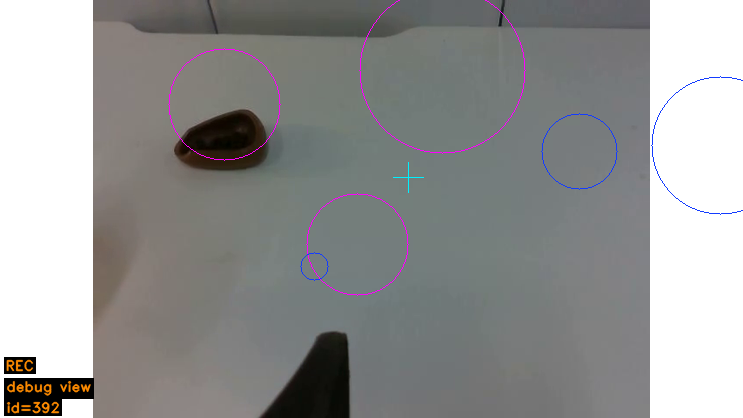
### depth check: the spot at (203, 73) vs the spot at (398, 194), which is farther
the spot at (203, 73)

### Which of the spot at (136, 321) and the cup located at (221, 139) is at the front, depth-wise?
the spot at (136, 321)

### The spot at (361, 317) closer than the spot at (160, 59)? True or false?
true

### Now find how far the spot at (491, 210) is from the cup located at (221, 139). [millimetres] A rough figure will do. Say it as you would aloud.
two hundred ninety-one millimetres

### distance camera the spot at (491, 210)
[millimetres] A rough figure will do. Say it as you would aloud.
five hundred thirteen millimetres

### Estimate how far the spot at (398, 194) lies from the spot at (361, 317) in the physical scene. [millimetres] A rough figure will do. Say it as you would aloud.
one hundred forty-five millimetres

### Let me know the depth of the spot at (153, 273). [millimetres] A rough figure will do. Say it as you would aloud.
four hundred seventy-nine millimetres

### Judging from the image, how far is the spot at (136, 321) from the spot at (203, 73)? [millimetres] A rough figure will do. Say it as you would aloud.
three hundred sixty millimetres

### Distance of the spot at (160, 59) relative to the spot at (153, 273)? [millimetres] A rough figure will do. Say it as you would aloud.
three hundred fifty-five millimetres

